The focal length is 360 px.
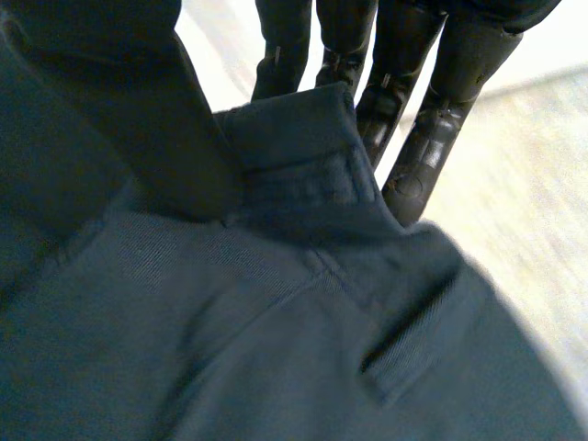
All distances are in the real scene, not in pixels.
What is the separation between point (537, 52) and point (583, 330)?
21.03 inches

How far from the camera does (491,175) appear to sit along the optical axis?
27.54 inches

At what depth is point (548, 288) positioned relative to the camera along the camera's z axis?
56.7 cm

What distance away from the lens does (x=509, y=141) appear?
71.2cm

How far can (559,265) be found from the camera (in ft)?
1.876

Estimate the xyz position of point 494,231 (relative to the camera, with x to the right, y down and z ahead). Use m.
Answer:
(0.368, 0.025, 0.649)

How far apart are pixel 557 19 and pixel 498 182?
0.312m

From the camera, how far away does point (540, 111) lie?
705mm

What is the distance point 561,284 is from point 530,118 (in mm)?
338

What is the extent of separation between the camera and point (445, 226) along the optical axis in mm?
701

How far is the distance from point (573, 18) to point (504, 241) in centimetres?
42.8

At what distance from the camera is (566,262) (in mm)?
569

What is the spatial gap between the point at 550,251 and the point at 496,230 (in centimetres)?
8.8

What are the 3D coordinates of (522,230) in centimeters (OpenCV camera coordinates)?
(40.3, 2.2, 62.5)

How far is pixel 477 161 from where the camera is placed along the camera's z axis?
728 millimetres

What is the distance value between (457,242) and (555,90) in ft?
1.202

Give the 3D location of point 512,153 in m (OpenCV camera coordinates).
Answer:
(0.430, -0.123, 0.697)

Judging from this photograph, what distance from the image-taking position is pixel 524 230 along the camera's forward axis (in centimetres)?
62.4
